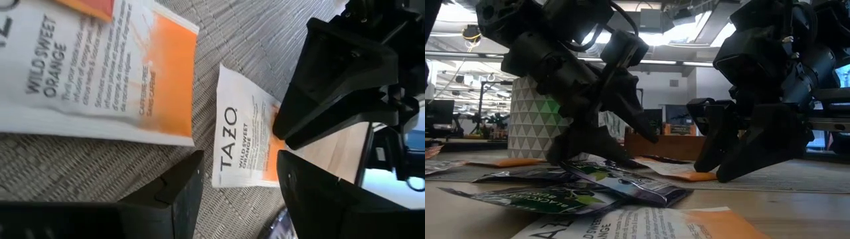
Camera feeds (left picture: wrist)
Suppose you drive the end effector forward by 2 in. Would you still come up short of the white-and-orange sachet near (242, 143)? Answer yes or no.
no

